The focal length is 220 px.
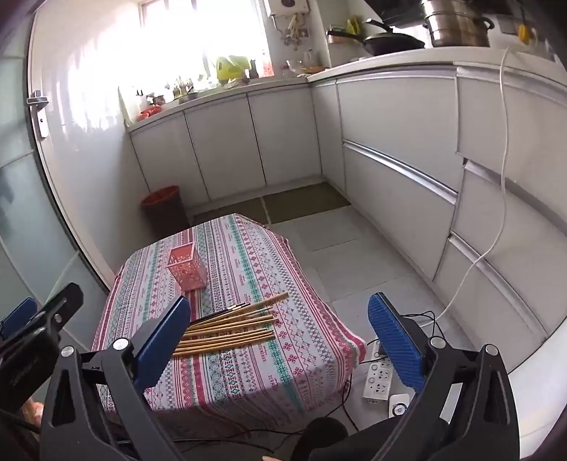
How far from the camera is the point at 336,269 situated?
0.866 meters

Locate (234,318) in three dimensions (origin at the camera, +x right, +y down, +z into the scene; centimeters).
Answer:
(-10.5, 18.7, 44.0)

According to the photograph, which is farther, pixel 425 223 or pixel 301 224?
pixel 301 224

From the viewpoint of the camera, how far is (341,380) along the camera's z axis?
37.1 centimetres

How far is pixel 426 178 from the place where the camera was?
21.33 inches

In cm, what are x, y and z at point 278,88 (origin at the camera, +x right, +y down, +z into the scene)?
(-2.8, -86.9, 115.3)

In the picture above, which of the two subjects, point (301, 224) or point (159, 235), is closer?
point (301, 224)

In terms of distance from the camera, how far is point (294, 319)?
421 mm

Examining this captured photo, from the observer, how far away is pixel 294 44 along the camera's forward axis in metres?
1.387

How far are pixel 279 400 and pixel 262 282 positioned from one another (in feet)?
0.917

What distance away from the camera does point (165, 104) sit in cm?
123.2

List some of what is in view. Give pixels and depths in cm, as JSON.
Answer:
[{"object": "chopsticks", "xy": [230, 330], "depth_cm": 42.0}, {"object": "power strip", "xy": [377, 376], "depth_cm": 45.7}]

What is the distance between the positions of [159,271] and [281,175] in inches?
41.82

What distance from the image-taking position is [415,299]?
0.661 metres

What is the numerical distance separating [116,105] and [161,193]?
681mm

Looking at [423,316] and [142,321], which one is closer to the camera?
[142,321]

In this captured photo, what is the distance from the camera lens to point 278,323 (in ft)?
1.378

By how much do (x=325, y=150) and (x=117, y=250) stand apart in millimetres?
1295
